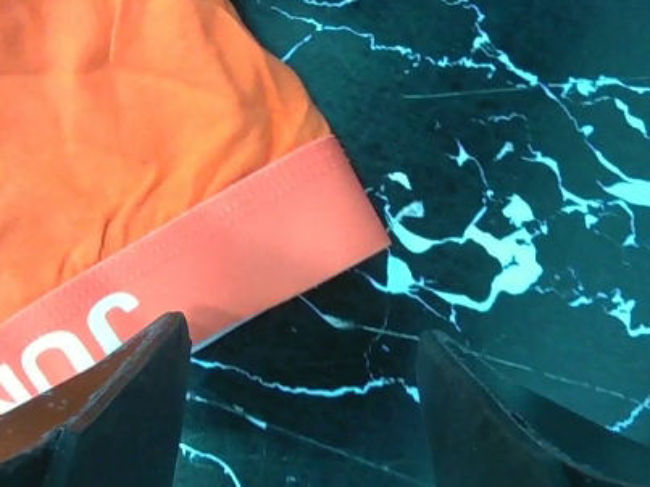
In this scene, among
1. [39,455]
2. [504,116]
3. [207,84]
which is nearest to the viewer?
[39,455]

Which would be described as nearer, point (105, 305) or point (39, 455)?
point (39, 455)

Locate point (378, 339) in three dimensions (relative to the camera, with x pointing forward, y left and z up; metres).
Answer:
(0.162, -0.013, -0.025)

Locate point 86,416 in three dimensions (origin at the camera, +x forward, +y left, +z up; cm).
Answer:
(9.0, 3.5, -2.5)

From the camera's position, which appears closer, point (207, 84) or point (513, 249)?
point (207, 84)

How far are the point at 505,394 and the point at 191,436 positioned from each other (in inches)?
3.65

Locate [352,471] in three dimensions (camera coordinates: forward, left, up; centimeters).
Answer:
(16.5, -0.7, -6.0)

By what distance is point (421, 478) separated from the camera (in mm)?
166

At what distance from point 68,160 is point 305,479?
101mm

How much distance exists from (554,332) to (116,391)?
112 mm

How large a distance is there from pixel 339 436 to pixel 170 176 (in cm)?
7.9

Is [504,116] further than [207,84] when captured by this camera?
Yes

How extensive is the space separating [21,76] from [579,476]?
0.14 m

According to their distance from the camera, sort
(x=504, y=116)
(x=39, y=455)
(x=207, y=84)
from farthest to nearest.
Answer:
(x=504, y=116)
(x=207, y=84)
(x=39, y=455)

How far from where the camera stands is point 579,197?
0.16 m

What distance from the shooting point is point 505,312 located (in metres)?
0.16

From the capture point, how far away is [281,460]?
0.16 m

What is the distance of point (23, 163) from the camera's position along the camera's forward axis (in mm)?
148

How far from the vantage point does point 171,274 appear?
15.2 centimetres

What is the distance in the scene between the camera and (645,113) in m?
0.16

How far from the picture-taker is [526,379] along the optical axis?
0.16m

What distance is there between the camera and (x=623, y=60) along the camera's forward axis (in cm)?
15.7
